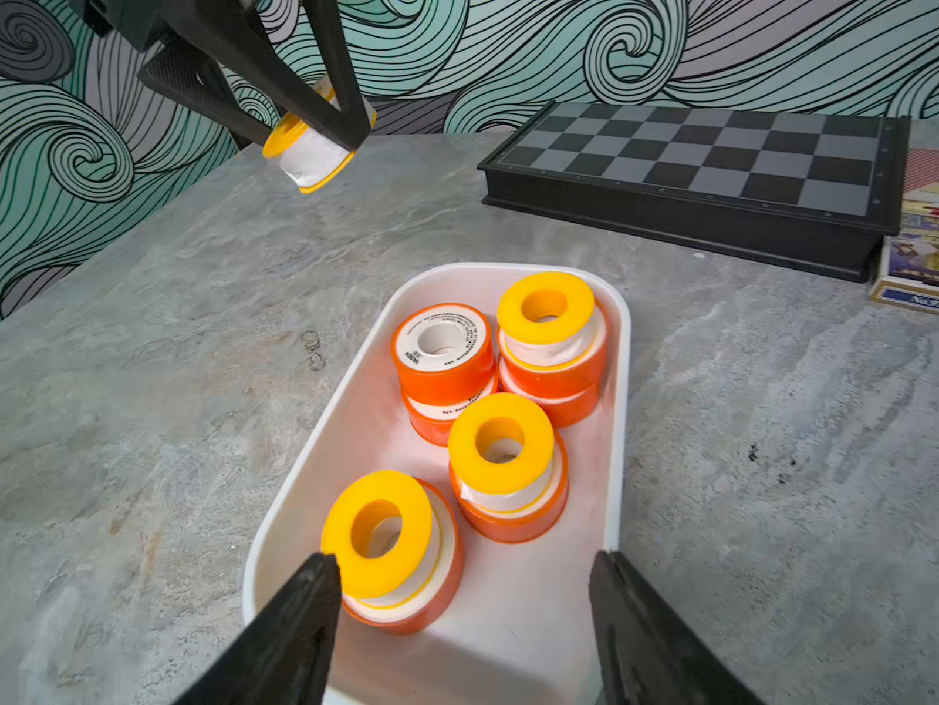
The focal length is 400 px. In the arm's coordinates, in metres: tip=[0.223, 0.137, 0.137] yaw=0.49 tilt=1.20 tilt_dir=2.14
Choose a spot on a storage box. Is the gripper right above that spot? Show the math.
Storage box: pixel (525, 586)
Where the gripper would land: (510, 652)
Error right in the image ~ 0.010 m
Error up in the image ~ 0.027 m
Image right, in the arm's axes = (cos(yaw), sin(yaw)) = (cos(0.49), sin(0.49)) = (0.882, 0.471)
Image up, in the arm's axes = (-sin(yaw), cos(yaw)) = (-0.471, 0.882)
Move = error right * image right + error up * image up = 0.010 * (0.882, 0.471) + 0.027 * (-0.471, 0.882) = (-0.004, 0.029) m
Goal = tip + move = (0.223, 0.137) + (-0.004, 0.029) = (0.219, 0.166) m
Length of the move = sqrt((-0.004)**2 + 0.029**2) = 0.029 m
Lined up (within 0.02 m)? 0.029 >= 0.02, so no
